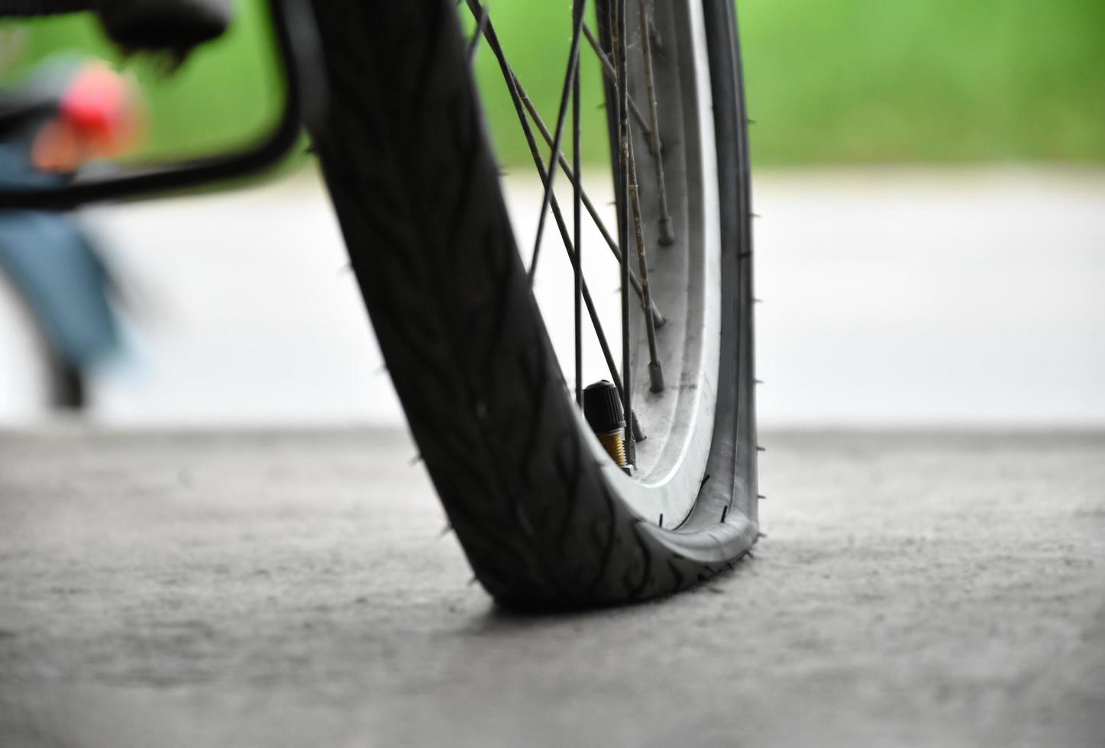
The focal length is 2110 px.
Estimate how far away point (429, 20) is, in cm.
60.6
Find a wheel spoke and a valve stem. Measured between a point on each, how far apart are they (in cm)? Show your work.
Wheel spoke: pixel (643, 271), depth ≈ 76.2 cm
Valve stem: pixel (607, 419), depth ≈ 71.7 cm
Offset in the image plane ≈ 5.5 cm
Depth offset = 76.2 - 71.7 = 4.5 cm
Distance = √(offset in the image plane² + depth offset²) = √(5.5² + 4.5²) = 7.1 cm
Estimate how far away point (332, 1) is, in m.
0.60
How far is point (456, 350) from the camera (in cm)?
62.0
